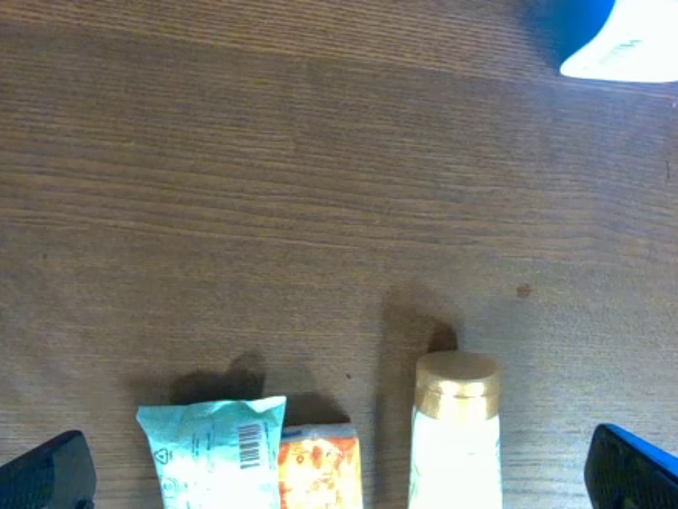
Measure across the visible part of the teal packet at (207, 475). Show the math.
Actual size ≈ 6.5 cm
Edge pixels: (157, 475), (278, 475)
Size in the image = 278 - 157 = 121 px
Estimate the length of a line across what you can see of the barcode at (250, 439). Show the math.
Actual size ≈ 2.3 cm
Edge pixels: (249, 424), (252, 468)
Size in the image = √((252 - 249)² + (468 - 424)²) = 44 px
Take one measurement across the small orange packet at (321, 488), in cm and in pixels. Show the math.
Actual size ≈ 4.7 cm
Edge pixels: (280, 490), (360, 487)
Size in the image = √((360 - 280)² + (490 - 487)²) = 80 px
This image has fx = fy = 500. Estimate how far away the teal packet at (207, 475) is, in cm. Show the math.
Depth = focal length × actual size / size in the image = 500 × 6.5 / 121 = 26.9 cm
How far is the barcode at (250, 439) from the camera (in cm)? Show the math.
Depth = focal length × actual size / size in the image = 500 × 2.3 / 44 = 26.1 cm
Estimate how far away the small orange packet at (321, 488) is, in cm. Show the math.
Depth = focal length × actual size / size in the image = 500 × 4.7 / 80 = 29.4 cm
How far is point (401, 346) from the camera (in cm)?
31.3
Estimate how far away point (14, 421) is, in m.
0.286
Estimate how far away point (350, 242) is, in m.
0.298
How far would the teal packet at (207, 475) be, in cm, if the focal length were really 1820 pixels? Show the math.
Depth = focal length × actual size / size in the image = 1820 × 6.5 / 121 = 97.8 cm
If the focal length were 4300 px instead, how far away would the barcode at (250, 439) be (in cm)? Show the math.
Depth = focal length × actual size / size in the image = 4300 × 2.3 / 44 = 224.8 cm
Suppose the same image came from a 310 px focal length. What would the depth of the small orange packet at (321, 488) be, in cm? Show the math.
Depth = focal length × actual size / size in the image = 310 × 4.7 / 80 = 18.2 cm
